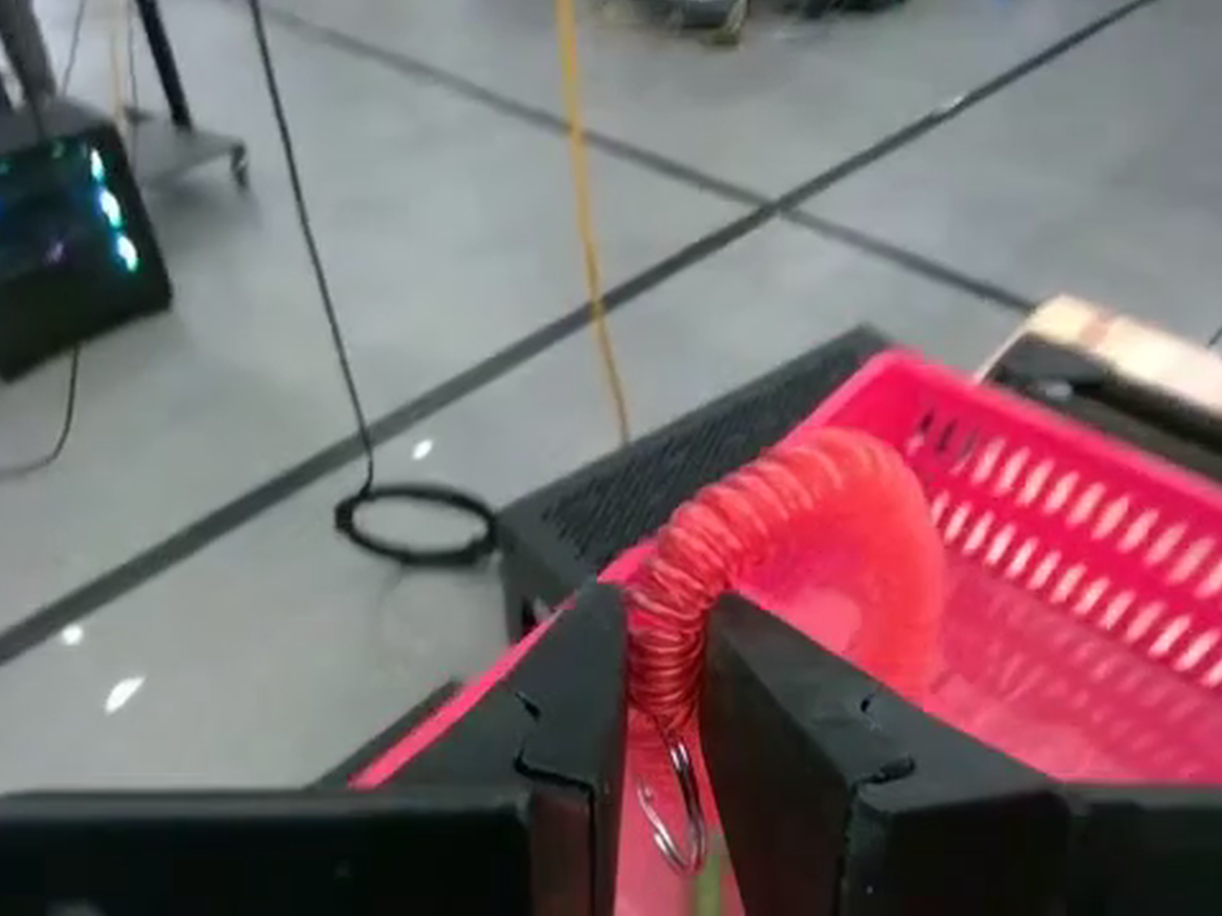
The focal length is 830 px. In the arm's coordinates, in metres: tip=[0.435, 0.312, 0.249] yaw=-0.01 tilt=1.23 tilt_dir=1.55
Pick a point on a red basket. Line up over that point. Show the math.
Red basket: at (1190, 585)
Spot straight below the gripper: (659, 608)
Gap right in the picture ≈ 0.153 m
Gap up in the picture ≈ 0.076 m
Picture right, in the arm's axes = (cos(yaw), sin(yaw)) = (cos(-0.01), sin(-0.01)) = (1.000, -0.010)
Picture up, in the arm's axes = (-sin(yaw), cos(yaw)) = (0.010, 1.000)
Move = gap right * picture right + gap up * picture up = 0.153 * (1.000, -0.010) + 0.076 * (0.010, 1.000) = (0.154, 0.074) m
Target = tip + move = (0.435, 0.312) + (0.154, 0.074) = (0.589, 0.386) m
Distance to move = sqrt(0.154^2 + 0.074^2) = 0.171 m
Already lined up (within 0.02 m)? 0.171 >= 0.02, so no
